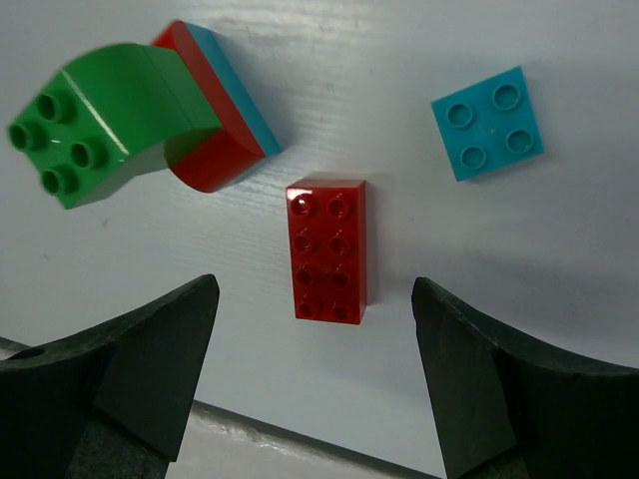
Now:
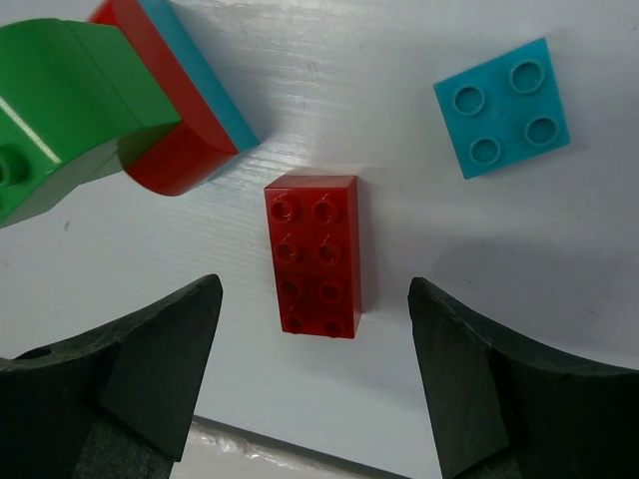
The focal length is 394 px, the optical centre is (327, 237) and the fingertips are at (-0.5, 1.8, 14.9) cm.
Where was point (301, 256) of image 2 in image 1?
[316, 247]
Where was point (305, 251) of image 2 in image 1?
[319, 243]
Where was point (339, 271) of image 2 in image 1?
[349, 261]
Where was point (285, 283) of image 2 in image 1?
[300, 272]
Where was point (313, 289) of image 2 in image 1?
[325, 277]
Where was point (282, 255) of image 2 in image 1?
[298, 246]
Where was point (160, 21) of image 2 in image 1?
[205, 47]
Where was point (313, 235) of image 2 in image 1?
[326, 228]
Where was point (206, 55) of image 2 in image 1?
[240, 76]
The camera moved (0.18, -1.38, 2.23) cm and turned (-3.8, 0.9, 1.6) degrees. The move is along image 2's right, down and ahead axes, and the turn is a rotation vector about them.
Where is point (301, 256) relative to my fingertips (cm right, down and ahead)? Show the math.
In image 1: (316, 247)
Lens distortion: small
Corrected for the turn = (316, 247) rotated by (3.8, -0.9, -1.6) degrees = (310, 221)
Shift in y = 221 - 256 = -35 px
Pixels from centre = 221 - 237 = -16 px
Depth = (focal length * move down - pixels from centre * move ahead) / shift = (394 * (-1.38) - (-16) * 2.23) / (-35) = (-543.72 - (-35.68)) / (-35) = -508.04 / (-35) = 14.5 cm
Right of the camera = (x - centre x) * depth / focal length = (301 - 327) * 14.5 / 394 = -1.0 cm
Down from the camera = (y - centre y) * depth / focal length = (256 - 237) * 14.5 / 394 = 0.7 cm
Offset = (right, down, depth) - fingertips = (-1.0, 0.7, 14.5) - (-0.5, 1.8, 14.9) = (-0.5, -1.1, -0.4) cm
Would closing now pinch that exact spot? maybe
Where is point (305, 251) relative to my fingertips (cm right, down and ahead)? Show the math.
In image 1: (319, 243)
Lens distortion: small
Corrected for the turn = (319, 243) rotated by (3.8, -0.9, -1.6) degrees = (313, 217)
Shift in y = 217 - 251 = -34 px
Pixels from centre = 217 - 237 = -20 px
Depth = (focal length * move down - pixels from centre * move ahead) / shift = (394 * (-1.38) - (-20) * 2.23) / (-34) = (-543.72 - (-44.6)) / (-34) = -499.12 / (-34) = 14.7 cm
Right of the camera = (x - centre x) * depth / focal length = (305 - 327) * 14.7 / 394 = -0.8 cm
Down from the camera = (y - centre y) * depth / focal length = (251 - 237) * 14.7 / 394 = 0.5 cm
Offset = (right, down, depth) - fingertips = (-0.8, 0.5, 14.7) - (-0.5, 1.8, 14.9) = (-0.3, -1.3, -0.2) cm
Would closing now pinch that exact spot? maybe
